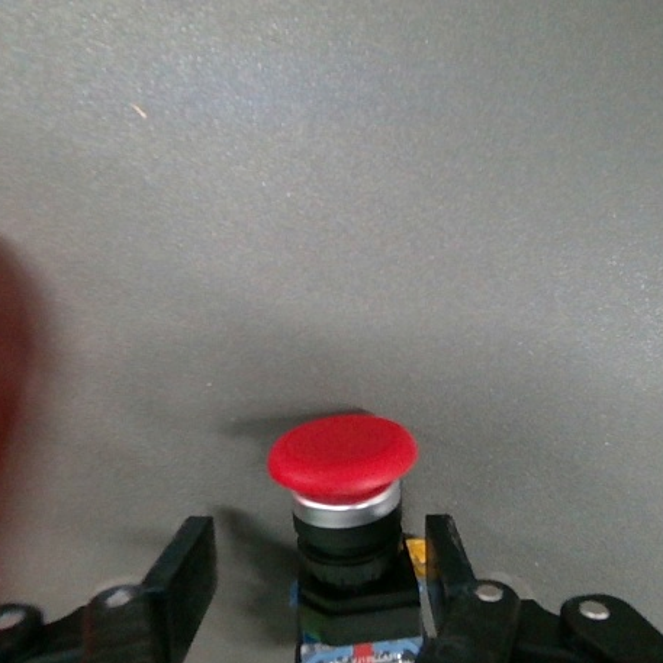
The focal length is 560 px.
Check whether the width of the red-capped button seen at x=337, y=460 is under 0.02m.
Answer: No.
